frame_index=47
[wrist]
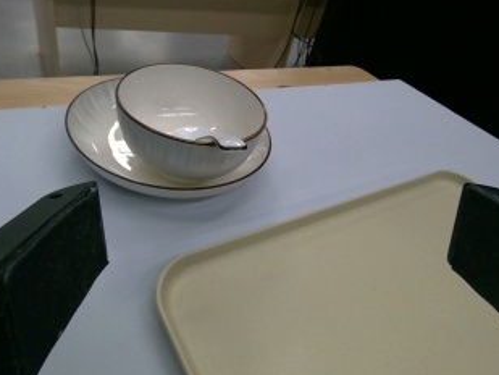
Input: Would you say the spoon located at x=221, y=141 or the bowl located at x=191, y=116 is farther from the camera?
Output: bowl
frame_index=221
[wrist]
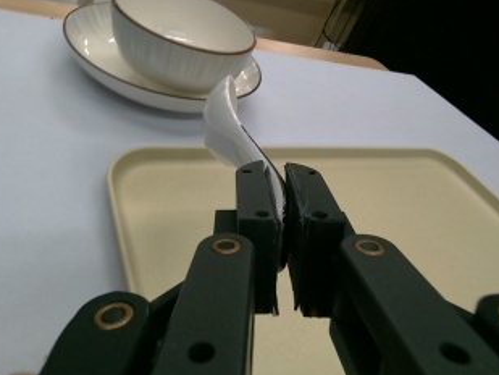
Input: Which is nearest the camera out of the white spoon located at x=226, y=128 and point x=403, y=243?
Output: white spoon located at x=226, y=128
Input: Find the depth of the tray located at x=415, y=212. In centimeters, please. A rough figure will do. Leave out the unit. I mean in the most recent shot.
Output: 31
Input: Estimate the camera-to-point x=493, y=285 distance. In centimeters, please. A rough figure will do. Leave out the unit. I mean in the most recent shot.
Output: 28
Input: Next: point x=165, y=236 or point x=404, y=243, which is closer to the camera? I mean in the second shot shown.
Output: point x=165, y=236
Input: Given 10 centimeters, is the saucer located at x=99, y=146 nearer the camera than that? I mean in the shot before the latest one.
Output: No.
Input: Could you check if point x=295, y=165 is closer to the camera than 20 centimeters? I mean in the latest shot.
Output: Yes.
